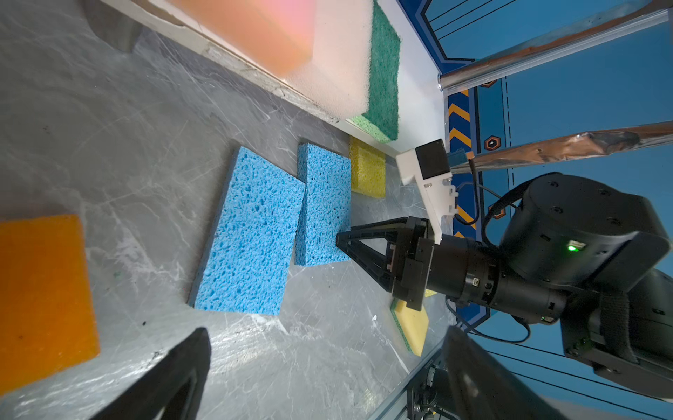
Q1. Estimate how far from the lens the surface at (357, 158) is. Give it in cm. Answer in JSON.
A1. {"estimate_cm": 32.1}

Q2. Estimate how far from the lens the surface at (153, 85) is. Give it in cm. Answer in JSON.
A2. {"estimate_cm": 16.2}

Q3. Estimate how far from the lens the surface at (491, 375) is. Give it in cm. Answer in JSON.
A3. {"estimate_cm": 6.9}

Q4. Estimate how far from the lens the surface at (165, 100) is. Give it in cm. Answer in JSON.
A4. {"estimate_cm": 16.7}

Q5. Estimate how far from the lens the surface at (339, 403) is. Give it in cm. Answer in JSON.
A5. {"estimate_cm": 28.8}

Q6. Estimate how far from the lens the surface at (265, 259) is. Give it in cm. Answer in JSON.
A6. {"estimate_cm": 20.4}

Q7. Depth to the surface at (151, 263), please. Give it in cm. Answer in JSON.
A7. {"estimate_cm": 15.5}

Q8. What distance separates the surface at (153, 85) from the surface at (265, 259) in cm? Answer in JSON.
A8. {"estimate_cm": 14.3}

